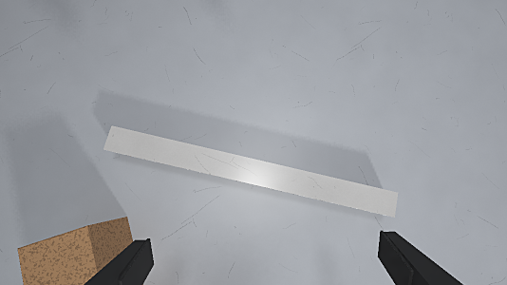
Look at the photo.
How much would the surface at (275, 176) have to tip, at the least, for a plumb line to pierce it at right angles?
0 degrees
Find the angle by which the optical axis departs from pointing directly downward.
10 degrees
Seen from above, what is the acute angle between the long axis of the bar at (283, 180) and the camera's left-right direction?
13 degrees
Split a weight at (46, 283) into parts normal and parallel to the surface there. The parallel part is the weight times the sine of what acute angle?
0 degrees
